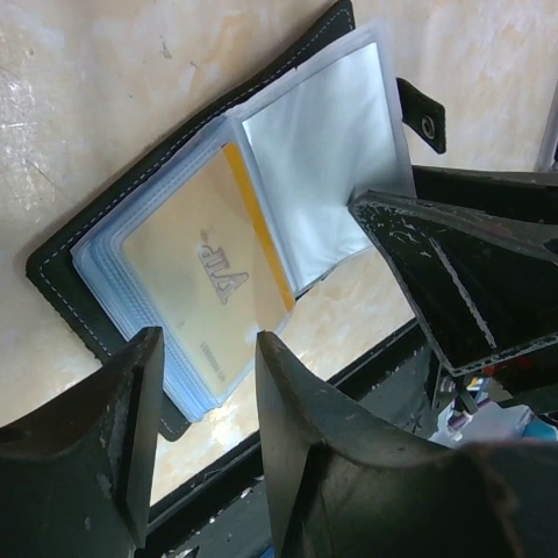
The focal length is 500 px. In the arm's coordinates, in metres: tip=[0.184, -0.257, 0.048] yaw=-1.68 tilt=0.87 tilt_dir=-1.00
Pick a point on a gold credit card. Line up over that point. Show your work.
Gold credit card: at (199, 250)
Spot straight below the gripper: (154, 317)
Error right in the image ≈ 0.019 m
Error up in the image ≈ 0.019 m
Image right, in the arm's axes = (cos(yaw), sin(yaw)) = (cos(-1.68), sin(-1.68)) = (-0.109, -0.994)
Image up, in the arm's axes = (-sin(yaw), cos(yaw)) = (0.994, -0.109)
Move = error right × image right + error up × image up = 0.019 × (-0.109, -0.994) + 0.019 × (0.994, -0.109) = (0.017, -0.021) m
Target = tip + move = (0.184, -0.257) + (0.017, -0.021) = (0.201, -0.278) m
Length of the move = √(0.017² + (-0.021)²) = 0.027 m
Lined up before moving (within 0.02 m)? 0.027 ≥ 0.02, so no
